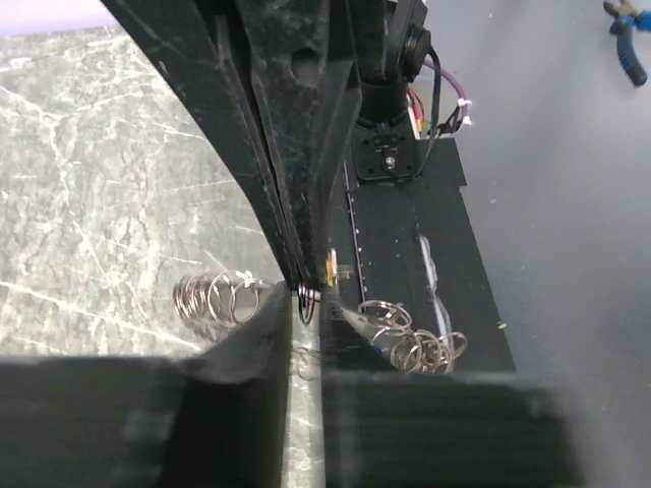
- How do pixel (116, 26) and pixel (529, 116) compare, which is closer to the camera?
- Should be pixel (529, 116).
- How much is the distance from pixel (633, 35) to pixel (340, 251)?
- Looks like 482mm.
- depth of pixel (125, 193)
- About 441mm.
